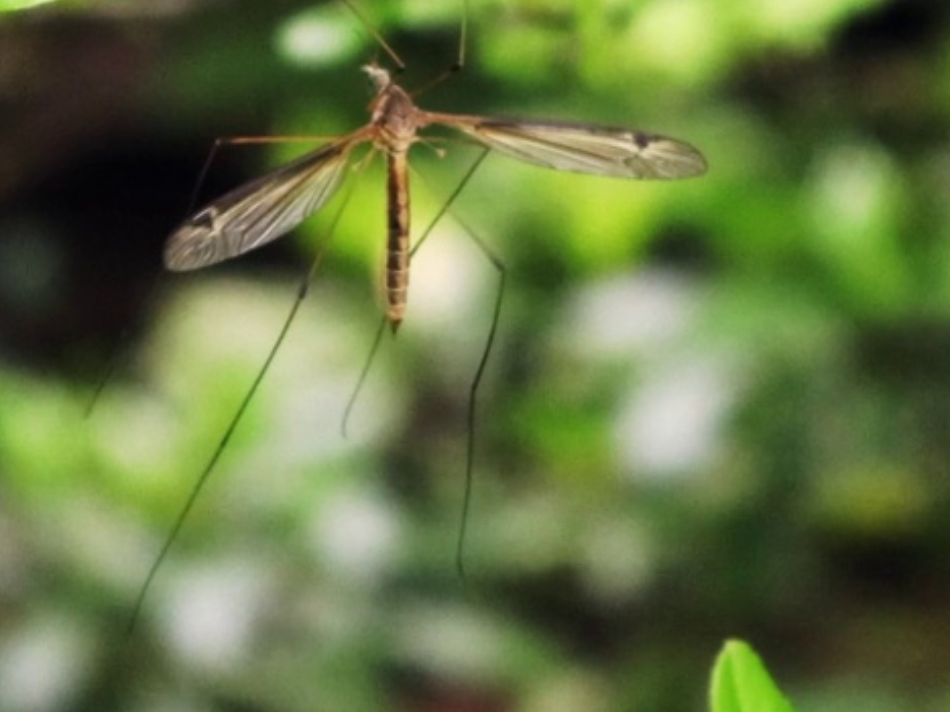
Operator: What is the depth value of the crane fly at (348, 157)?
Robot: About 233 mm.
